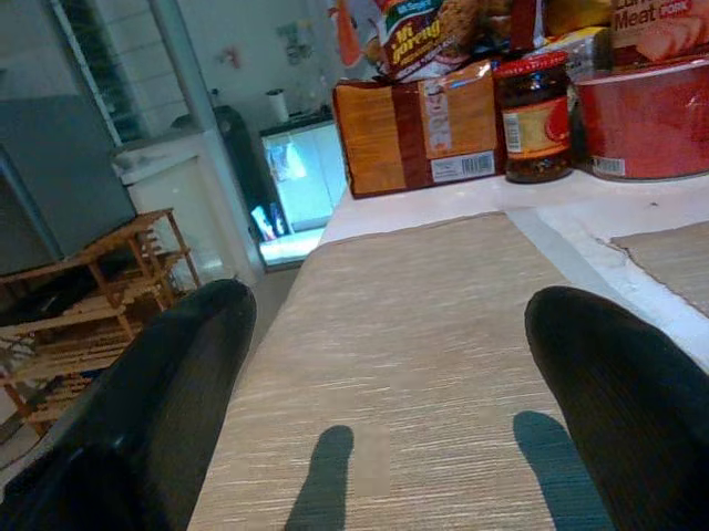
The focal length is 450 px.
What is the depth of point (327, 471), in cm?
16.2
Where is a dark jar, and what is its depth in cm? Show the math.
Pixel: (533, 83)
Opposite edges: (530, 58), (545, 181)
Span in the image = sqrt((545 - 530)^2 + (181 - 58)^2) = 124 px
True span: about 10.8 cm
Distance from the camera = focal length * true span / span in the image = 450 * 10.8 / 124 = 39.2 cm
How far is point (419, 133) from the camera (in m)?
0.46
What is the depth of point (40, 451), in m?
0.06
